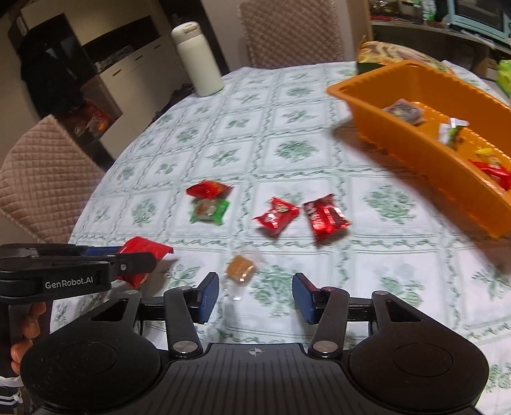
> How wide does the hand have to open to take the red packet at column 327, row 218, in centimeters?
Approx. 2.8 cm
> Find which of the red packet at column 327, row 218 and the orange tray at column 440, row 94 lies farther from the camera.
The orange tray
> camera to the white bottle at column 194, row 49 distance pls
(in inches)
Approx. 15.9 in
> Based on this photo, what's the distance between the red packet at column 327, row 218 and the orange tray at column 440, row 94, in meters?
Approx. 0.294 m
